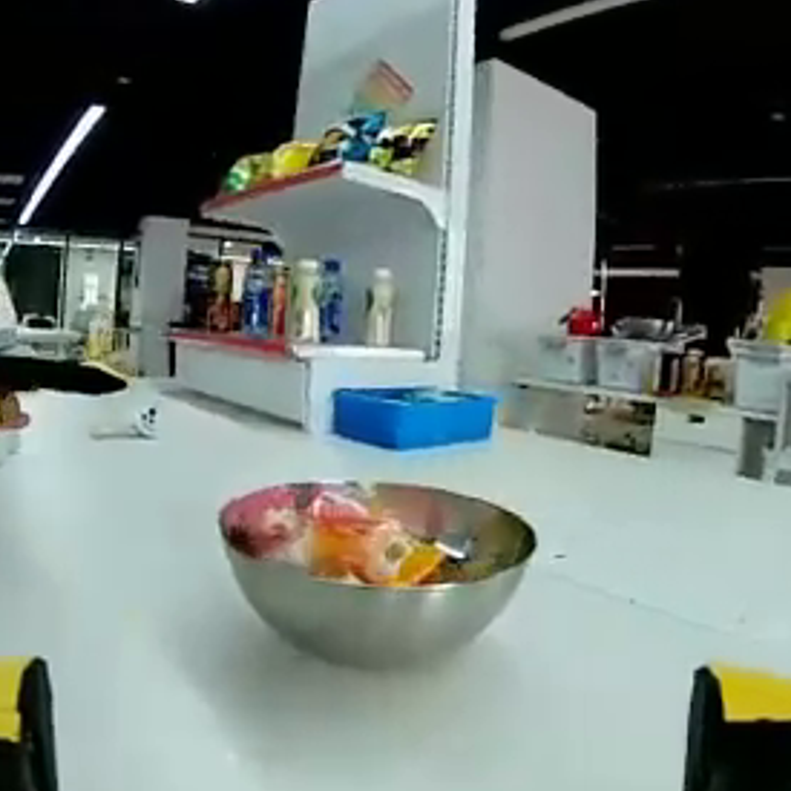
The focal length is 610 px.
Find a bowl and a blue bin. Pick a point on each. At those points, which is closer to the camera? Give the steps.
Bowl: pixel (358, 625), depth: about 29.4 cm
Blue bin: pixel (401, 421), depth: about 104.4 cm
Comparison: 29.4 < 104.4
Closer: bowl
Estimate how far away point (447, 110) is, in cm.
131.3
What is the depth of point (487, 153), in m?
3.064
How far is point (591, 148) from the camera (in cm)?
357.7
